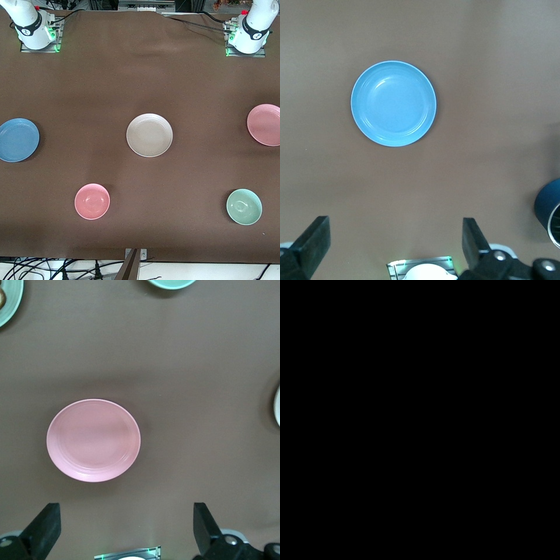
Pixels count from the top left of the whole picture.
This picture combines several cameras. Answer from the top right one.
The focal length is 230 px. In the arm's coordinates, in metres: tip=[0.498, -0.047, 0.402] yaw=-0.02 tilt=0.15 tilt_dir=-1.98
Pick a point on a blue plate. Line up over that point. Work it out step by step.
Blue plate: pixel (394, 103)
Going straight down, the gripper lands at: (416, 124)
Offset right in the picture ≈ -0.052 m
Offset up in the picture ≈ 0.051 m
Picture right, in the arm's axes = (cos(yaw), sin(yaw)) = (cos(-0.02), sin(-0.02)) = (1.000, -0.020)
Picture up, in the arm's axes = (-sin(yaw), cos(yaw)) = (0.020, 1.000)
Move = offset right × picture right + offset up × picture up = -0.052 × (1.000, -0.020) + 0.051 × (0.020, 1.000) = (-0.051, 0.052) m
Target = tip + move = (0.498, -0.047) + (-0.051, 0.052) = (0.447, 0.005) m
Length of the move = √((-0.051)² + 0.052²) = 0.073 m
Lined up already (within 0.02 m)? 0.073 ≥ 0.02, so no
